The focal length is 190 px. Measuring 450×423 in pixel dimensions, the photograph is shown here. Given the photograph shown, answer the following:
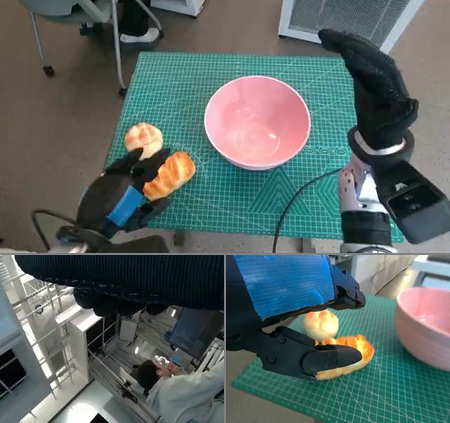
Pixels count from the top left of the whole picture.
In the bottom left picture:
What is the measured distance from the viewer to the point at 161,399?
107.5 centimetres

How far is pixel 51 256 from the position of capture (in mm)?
81

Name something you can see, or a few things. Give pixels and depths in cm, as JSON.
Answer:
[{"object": "seated person", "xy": [190, 396], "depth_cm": 100.1}]

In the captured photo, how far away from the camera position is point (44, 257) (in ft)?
0.270

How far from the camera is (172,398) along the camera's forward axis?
3.384 ft

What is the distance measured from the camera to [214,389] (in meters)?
0.974

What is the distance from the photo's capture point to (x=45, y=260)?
0.271ft

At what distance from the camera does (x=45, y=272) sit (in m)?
0.086

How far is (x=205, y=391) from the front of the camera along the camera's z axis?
0.978m

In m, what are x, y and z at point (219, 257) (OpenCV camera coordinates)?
(0.031, -0.024, 0.056)
